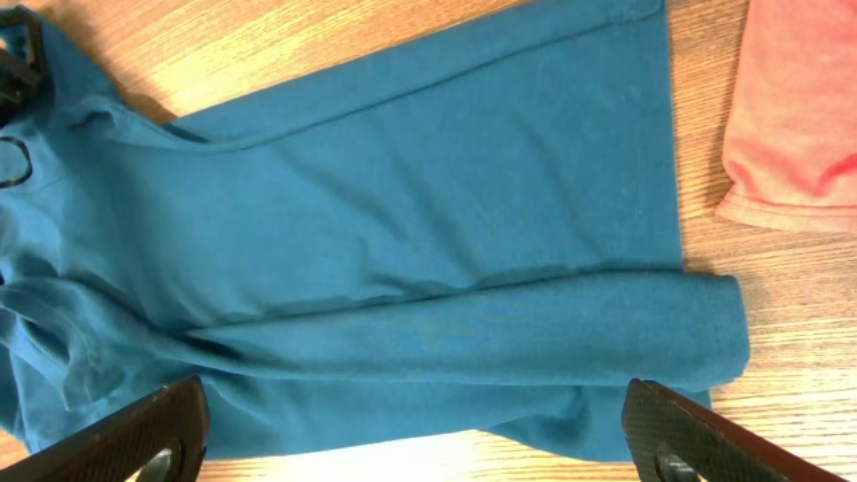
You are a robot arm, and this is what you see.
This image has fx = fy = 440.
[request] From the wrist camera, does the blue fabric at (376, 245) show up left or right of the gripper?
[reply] Left, no doubt.
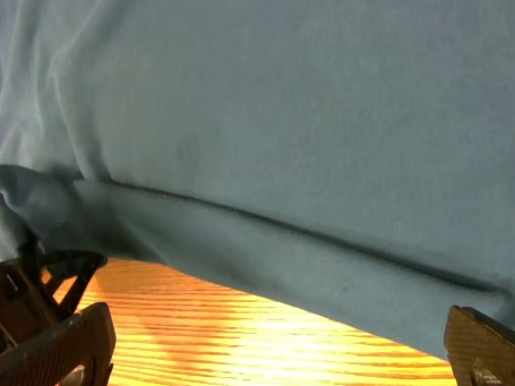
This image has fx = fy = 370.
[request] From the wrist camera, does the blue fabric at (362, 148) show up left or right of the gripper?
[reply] Right, no doubt.
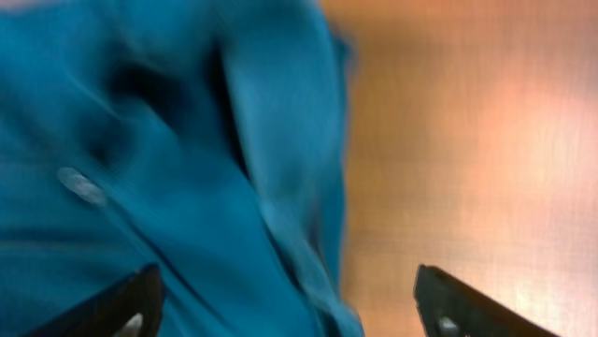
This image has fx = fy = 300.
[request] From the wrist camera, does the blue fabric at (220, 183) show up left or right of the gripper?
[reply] Left, no doubt.
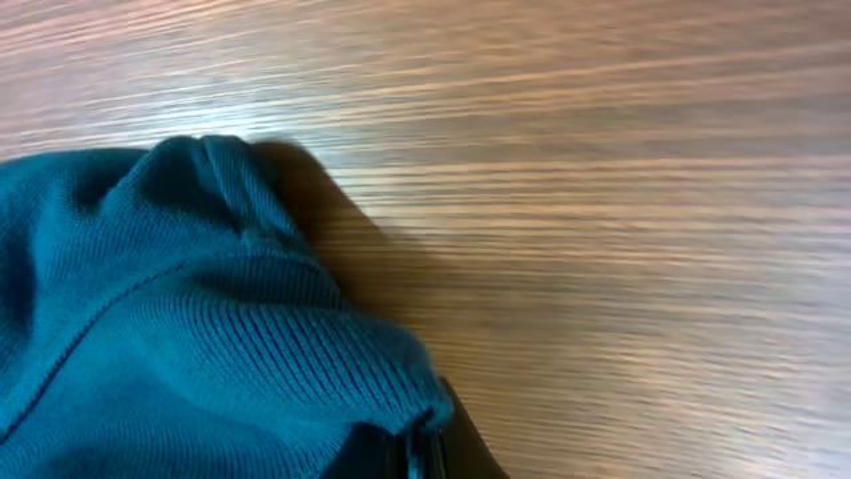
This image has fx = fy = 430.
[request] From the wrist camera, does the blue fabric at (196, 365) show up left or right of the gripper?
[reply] Left, no doubt.
